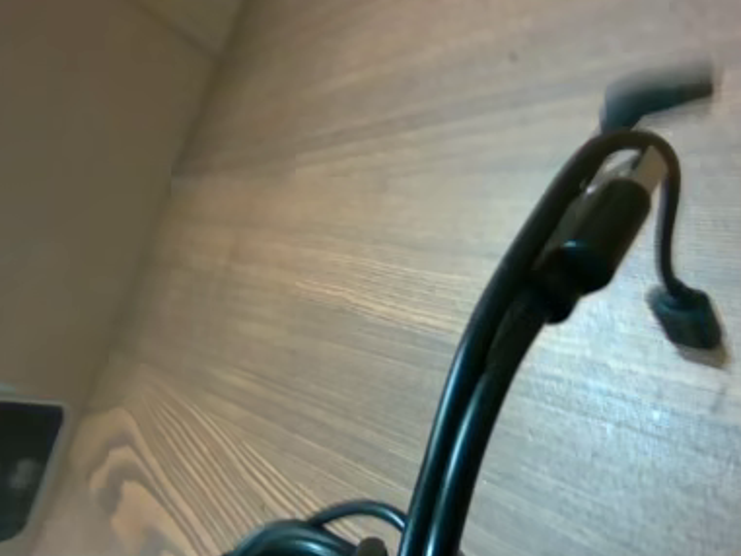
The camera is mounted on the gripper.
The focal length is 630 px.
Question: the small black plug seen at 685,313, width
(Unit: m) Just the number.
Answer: 0.023

